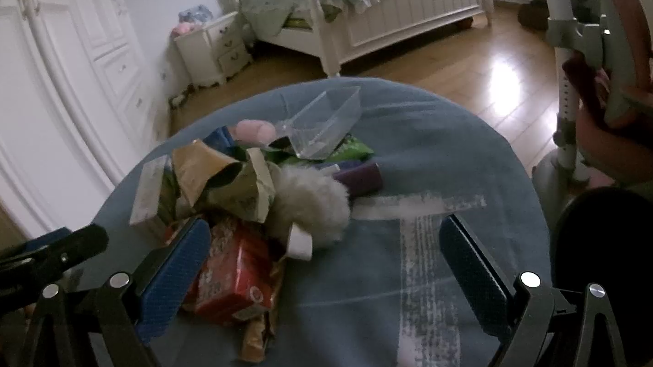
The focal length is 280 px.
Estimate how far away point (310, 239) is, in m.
0.214
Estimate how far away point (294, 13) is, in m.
1.929
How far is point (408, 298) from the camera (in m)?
0.175
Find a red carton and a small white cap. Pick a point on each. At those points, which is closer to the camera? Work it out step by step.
Red carton: at (237, 277), depth ≈ 17.2 cm
Small white cap: at (301, 244), depth ≈ 20.7 cm
Compare the depths: 17.2 < 20.7
Answer: red carton
